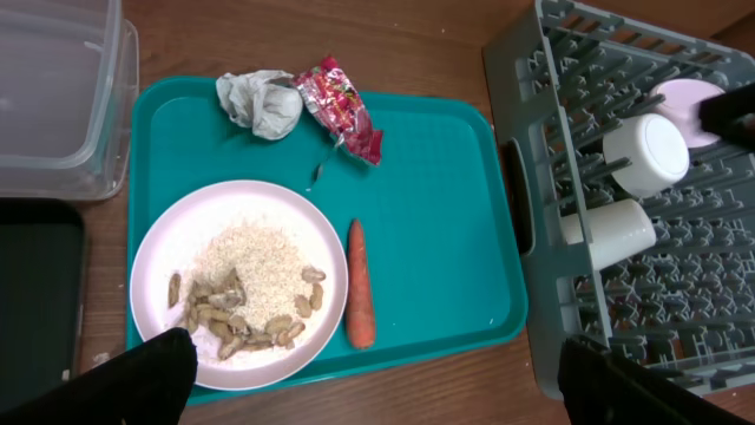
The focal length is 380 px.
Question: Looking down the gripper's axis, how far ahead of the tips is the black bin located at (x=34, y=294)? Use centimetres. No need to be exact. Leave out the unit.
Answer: 17

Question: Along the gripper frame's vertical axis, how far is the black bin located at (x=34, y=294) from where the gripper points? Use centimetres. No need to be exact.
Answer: down by 12

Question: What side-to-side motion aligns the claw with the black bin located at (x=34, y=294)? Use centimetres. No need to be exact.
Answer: left by 27

